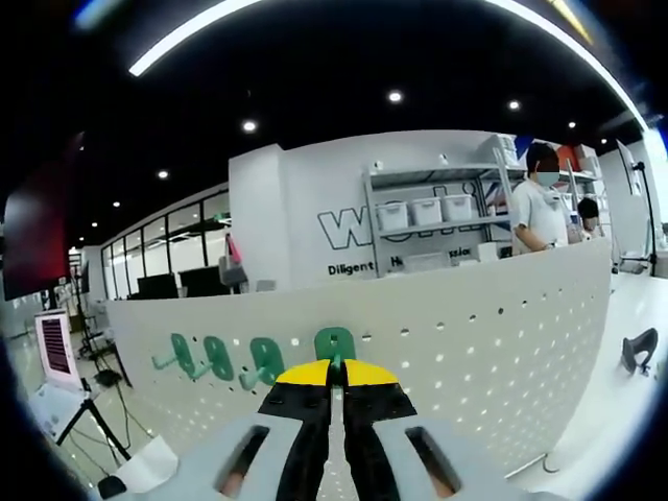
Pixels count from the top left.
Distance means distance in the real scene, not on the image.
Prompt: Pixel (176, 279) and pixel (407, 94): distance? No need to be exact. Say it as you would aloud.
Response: four hundred sixty-seven centimetres

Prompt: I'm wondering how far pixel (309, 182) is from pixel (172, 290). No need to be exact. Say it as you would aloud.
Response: two hundred eighteen centimetres

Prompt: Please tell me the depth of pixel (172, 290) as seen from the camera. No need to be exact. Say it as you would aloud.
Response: two hundred twelve centimetres

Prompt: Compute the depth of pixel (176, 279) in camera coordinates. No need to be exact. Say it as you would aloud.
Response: three hundred twenty-four centimetres

